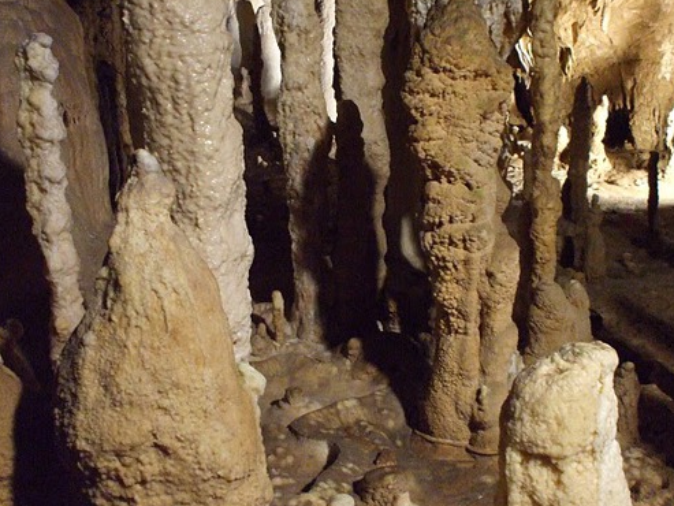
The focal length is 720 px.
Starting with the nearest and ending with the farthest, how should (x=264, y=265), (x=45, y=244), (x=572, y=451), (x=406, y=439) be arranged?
(x=572, y=451) < (x=45, y=244) < (x=406, y=439) < (x=264, y=265)

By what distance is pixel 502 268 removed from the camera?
4.63 metres

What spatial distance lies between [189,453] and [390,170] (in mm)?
4258

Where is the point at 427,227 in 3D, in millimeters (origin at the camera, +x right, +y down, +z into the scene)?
(563, -159, 4531)

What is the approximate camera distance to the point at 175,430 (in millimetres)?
2312

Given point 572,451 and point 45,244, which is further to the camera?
point 45,244

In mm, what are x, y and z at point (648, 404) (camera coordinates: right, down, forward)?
(2362, 1144, 5570)

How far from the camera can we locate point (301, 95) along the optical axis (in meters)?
5.93

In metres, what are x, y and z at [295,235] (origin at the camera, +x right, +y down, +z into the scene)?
(-0.35, -0.15, 6.22)

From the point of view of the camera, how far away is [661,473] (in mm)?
4790

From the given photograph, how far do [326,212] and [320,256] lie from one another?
39 cm

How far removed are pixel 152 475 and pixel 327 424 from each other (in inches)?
111

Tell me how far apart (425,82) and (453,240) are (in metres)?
0.97

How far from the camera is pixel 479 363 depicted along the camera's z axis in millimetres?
4827

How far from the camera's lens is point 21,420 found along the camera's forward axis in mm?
2788

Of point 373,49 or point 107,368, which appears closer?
point 107,368

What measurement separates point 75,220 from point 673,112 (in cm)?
1294

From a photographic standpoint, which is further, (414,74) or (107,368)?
(414,74)

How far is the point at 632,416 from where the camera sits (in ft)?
16.8

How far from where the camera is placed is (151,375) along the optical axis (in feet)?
7.51

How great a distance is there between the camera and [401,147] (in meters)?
5.85

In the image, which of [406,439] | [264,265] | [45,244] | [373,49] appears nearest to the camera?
[45,244]

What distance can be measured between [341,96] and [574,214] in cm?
430
